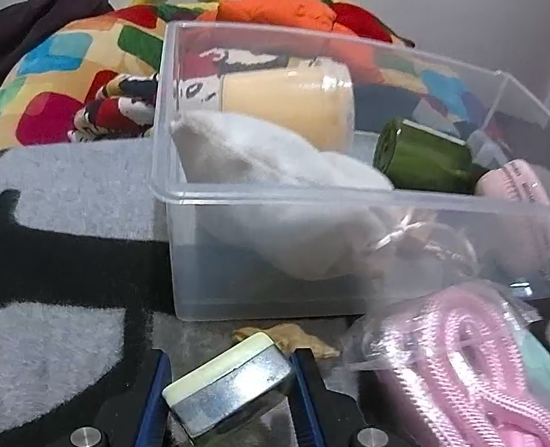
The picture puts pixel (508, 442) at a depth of 4.7 in.
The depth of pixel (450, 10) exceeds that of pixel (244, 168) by 60.6 in.
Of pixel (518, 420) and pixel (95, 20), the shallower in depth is pixel (518, 420).
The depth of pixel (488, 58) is 73.5 in.
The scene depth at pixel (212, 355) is 5.9 in.
